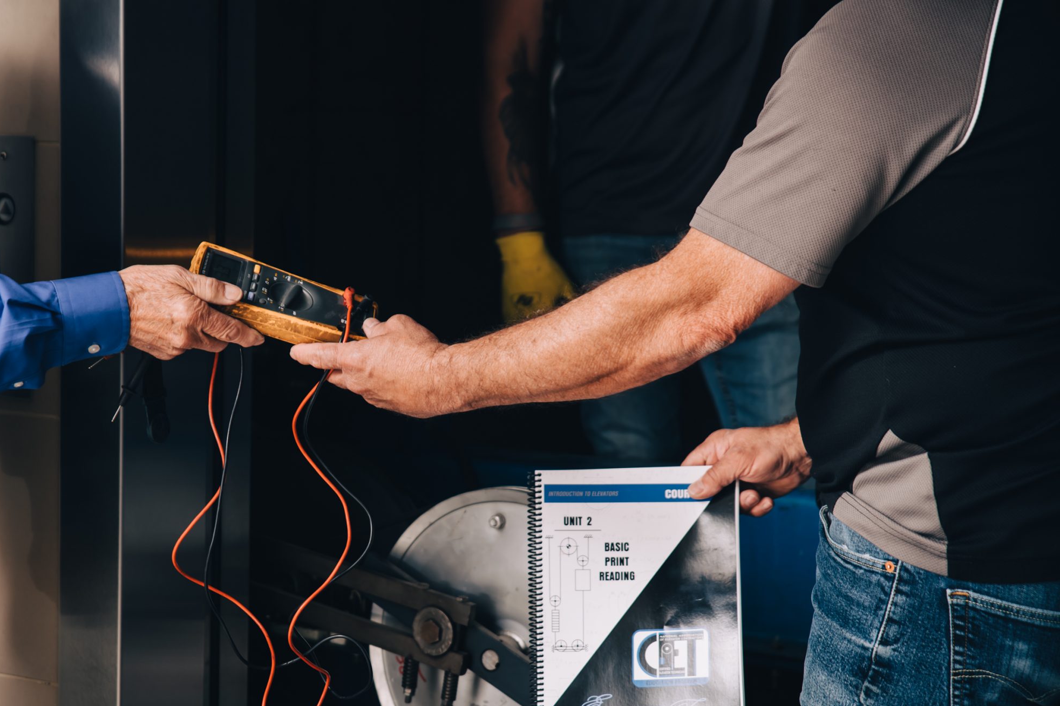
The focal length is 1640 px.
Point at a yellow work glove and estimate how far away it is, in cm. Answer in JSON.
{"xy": [531, 278], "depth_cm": 249.7}
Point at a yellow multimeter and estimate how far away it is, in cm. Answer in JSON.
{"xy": [283, 299], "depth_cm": 162.8}
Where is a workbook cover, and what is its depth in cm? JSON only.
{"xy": [633, 602], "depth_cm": 170.4}
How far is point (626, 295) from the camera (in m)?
1.46
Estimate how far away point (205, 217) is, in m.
1.81
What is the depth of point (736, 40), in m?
2.29
